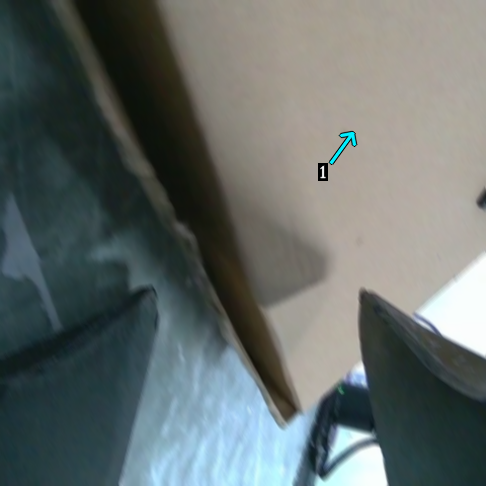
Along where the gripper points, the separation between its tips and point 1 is 2.4 centimeters.
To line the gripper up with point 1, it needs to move 2.8 centimeters right.
